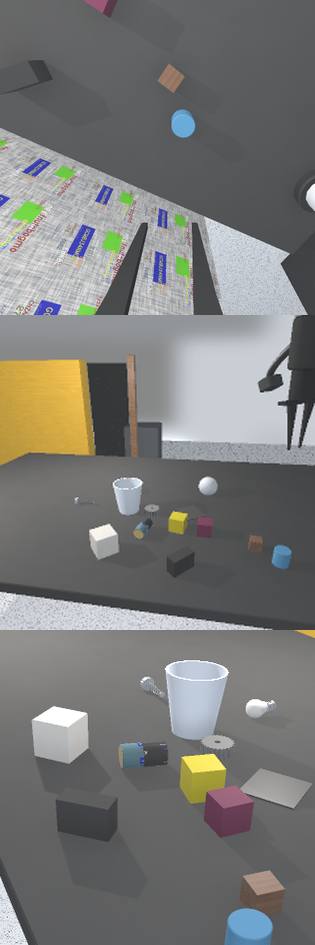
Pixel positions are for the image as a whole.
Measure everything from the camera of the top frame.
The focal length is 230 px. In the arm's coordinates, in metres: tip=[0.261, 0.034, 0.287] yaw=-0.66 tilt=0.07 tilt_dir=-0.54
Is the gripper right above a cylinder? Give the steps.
Cylinder: at (182, 123)
Spot straight below the gripper: (170, 115)
Gap right in the image ≈ 0.017 m
Gap up in the image ≈ -0.003 m
Image right, in the arm's axes = (cos(yaw), sin(yaw)) = (cos(-0.66), sin(-0.66)) = (0.790, -0.613)
Image up, in the arm's axes = (-sin(yaw), cos(yaw)) = (0.613, 0.790)
Move = gap right * image right + gap up * image up = 0.017 * (0.790, -0.613) + (-0.003) * (0.613, 0.790) = (0.012, -0.013) m
Target = tip + move = (0.261, 0.034) + (0.012, -0.013) = (0.273, 0.021) m
Length of the move = sqrt(0.012^2 + (-0.013)^2) = 0.018 m
Lined up (within 0.02 m)? 0.018 < 0.02, so yes
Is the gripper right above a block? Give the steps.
Block: at (170, 78)
Spot straight below the gripper: (170, 115)
Gap right in the image ≈ 0.002 m
Gap up in the image ≈ 0.060 m
Image right, in the arm's axes = (cos(yaw), sin(yaw)) = (cos(-0.66), sin(-0.66)) = (0.790, -0.613)
Image up, in the arm's axes = (-sin(yaw), cos(yaw)) = (0.613, 0.790)
Move = gap right * image right + gap up * image up = 0.002 * (0.790, -0.613) + 0.060 * (0.613, 0.790) = (0.038, 0.046) m
Target = tip + move = (0.261, 0.034) + (0.038, 0.046) = (0.299, 0.080) m
Length of the move = sqrt(0.038^2 + 0.046^2) = 0.060 m
Lined up (within 0.02 m)? 0.060 >= 0.02, so no
